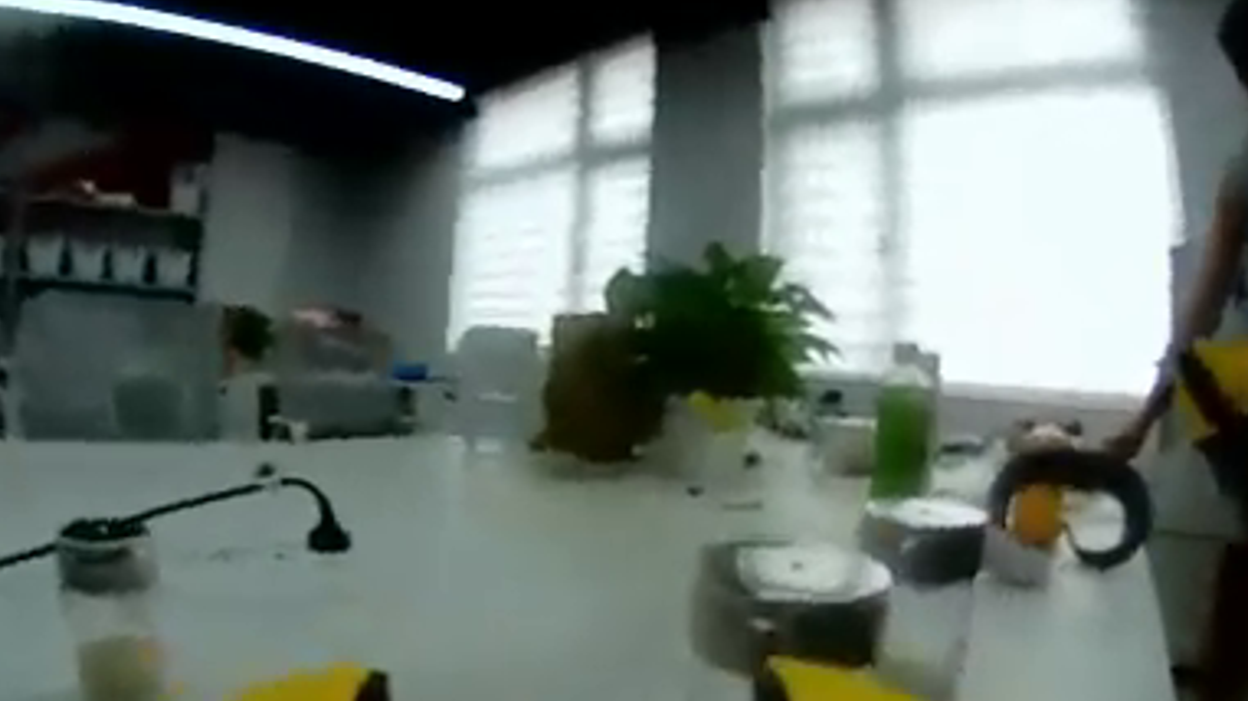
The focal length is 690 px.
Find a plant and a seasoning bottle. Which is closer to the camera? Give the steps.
Plant: at (722, 329), depth ≈ 99.9 cm
Seasoning bottle: at (103, 558), depth ≈ 21.7 cm
Depths: 21.7 < 99.9
Closer to the camera: seasoning bottle
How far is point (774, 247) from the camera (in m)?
2.824
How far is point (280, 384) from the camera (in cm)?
215.5
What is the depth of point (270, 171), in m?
5.017
